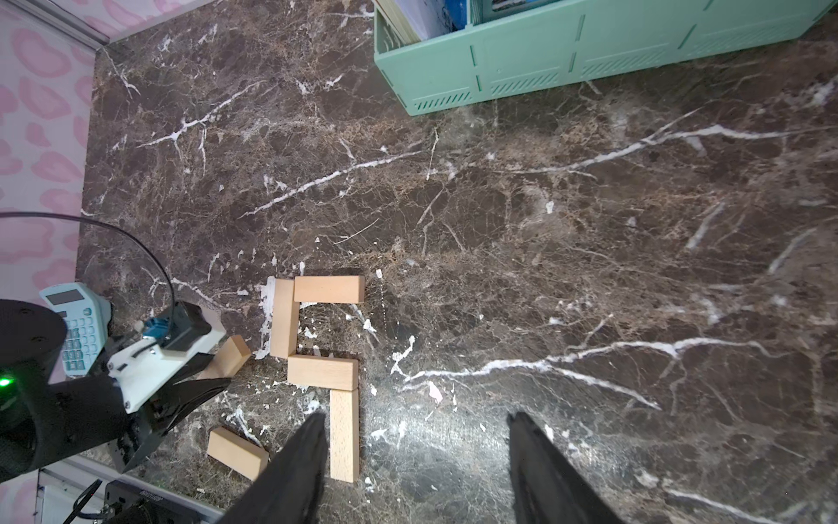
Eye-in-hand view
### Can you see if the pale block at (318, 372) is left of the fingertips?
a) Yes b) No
a

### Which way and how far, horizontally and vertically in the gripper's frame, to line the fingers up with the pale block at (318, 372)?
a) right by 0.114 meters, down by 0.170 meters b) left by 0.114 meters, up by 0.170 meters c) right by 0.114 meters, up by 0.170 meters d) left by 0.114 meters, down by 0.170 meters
d

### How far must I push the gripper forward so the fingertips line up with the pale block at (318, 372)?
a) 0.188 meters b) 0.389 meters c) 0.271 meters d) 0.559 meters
a

